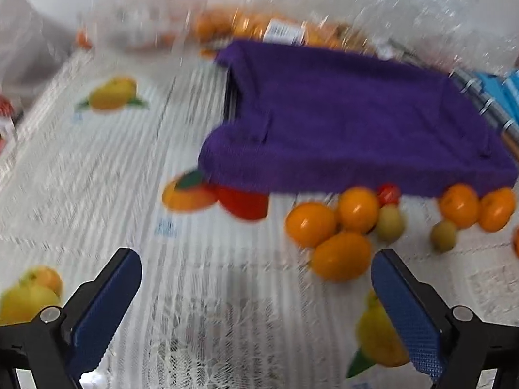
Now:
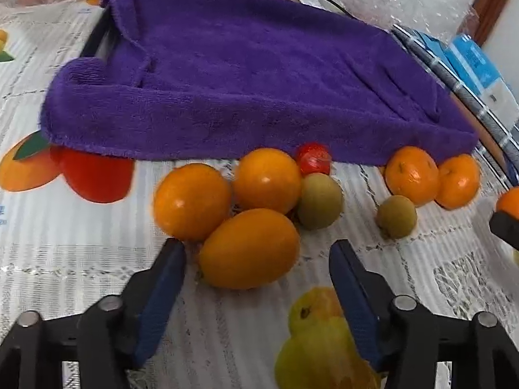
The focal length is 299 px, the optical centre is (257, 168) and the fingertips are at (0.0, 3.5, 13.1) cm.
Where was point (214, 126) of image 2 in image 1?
[324, 173]
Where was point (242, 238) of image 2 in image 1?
[342, 246]
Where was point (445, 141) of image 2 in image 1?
[487, 178]
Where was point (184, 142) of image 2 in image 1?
[304, 183]
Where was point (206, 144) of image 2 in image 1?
[317, 184]
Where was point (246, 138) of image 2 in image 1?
[344, 180]
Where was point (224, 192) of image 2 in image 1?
[329, 217]
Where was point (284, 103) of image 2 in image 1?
[370, 156]
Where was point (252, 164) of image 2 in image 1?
[347, 199]
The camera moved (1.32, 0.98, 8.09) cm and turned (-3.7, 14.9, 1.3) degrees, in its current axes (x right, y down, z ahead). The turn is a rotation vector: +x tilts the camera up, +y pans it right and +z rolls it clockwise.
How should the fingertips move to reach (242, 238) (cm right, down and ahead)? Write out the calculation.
In image 1: (342, 246)
Lens distortion: too large to triangulate
Depth ≈ 10.8 cm
Right of the camera = (x - centre x) * depth / focal length = (242 - 257) * 10.8 / 299 = -0.5 cm
Down from the camera = (y - centre y) * depth / focal length = (238 - 168) * 10.8 / 299 = 2.5 cm
Offset = (right, down, depth) - fingertips = (-0.5, 2.5, 10.8) - (0.0, 3.5, 13.1) = (-0.5, -1.0, -2.3) cm
Would the fingertips close on that exact spot? maybe
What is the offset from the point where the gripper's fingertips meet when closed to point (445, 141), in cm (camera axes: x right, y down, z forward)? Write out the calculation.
In image 1: (487, 178)
Lens distortion: too large to triangulate
Depth ≈ 20.6 cm
Right of the camera ≈ 15.2 cm
Down from the camera ≈ -2.2 cm
Offset = (right, down, depth) - fingertips = (15.2, -2.2, 20.6) - (0.0, 3.5, 13.1) = (15.2, -5.7, 7.5) cm
Would the fingertips close on that exact spot? no
